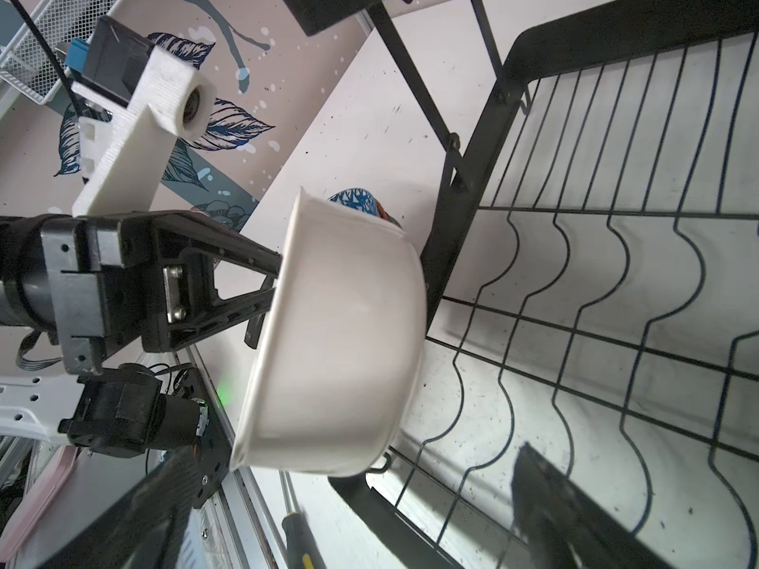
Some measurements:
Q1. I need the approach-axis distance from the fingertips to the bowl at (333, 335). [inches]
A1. Roughly 0.6 in.

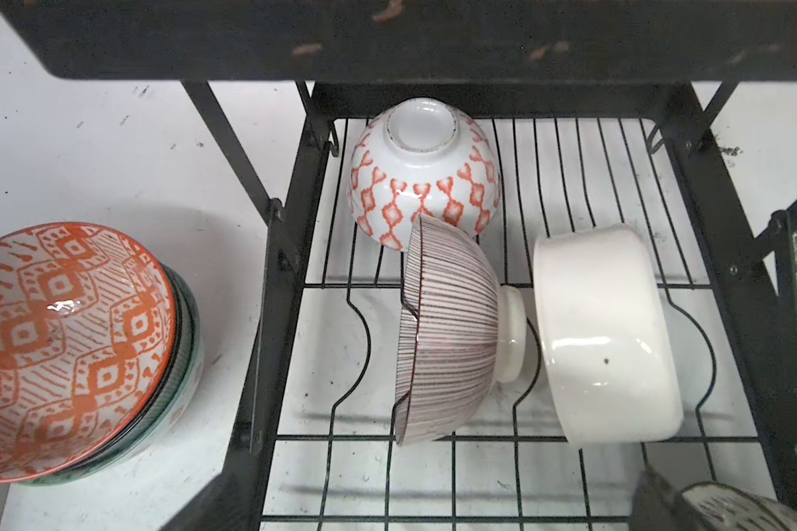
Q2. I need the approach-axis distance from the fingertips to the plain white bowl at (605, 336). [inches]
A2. Roughly 3.7 in.

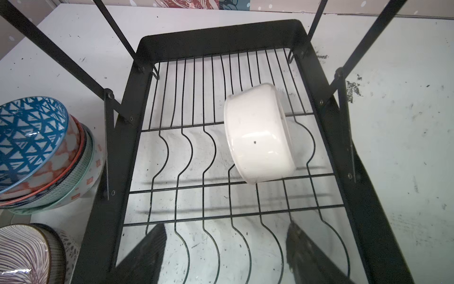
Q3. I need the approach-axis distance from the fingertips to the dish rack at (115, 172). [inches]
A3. Roughly 3.9 in.

